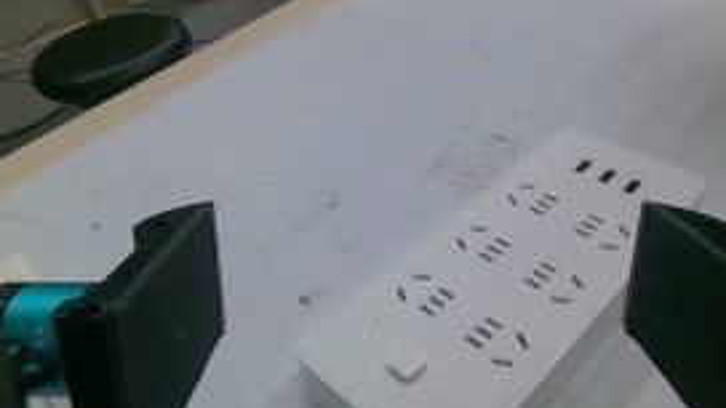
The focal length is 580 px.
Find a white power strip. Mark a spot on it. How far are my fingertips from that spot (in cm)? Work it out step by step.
Where the fingertips would meet: at (423, 270), depth: about 11.4 cm
White power strip: at (441, 358), depth: about 23.2 cm
Ahead = object depth - fingertip depth = 23.2 - 11.4 = 11.8 cm
Right of the fingertips: about 1.7 cm
Down from the fingertips: about 4.3 cm
Straight-line distance = sqrt(ahead^2 + right^2 + down^2) = sqrt(11.8^2 + 1.7^2 + 4.3^2) = 12.7 cm
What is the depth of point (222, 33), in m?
2.166
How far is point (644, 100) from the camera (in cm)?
41.5
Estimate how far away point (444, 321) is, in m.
0.247
